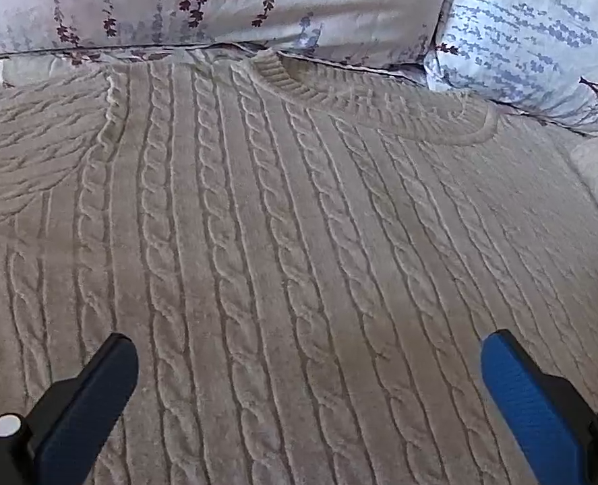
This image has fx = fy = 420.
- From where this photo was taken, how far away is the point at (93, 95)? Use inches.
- approx. 8.8 in
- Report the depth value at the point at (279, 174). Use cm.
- approx. 21.4 cm
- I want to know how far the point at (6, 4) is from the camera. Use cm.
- approx. 21.0 cm
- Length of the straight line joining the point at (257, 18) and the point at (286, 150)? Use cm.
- approx. 13.3 cm
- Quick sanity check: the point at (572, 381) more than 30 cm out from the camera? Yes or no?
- no
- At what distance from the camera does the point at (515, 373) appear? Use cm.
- approx. 8.8 cm
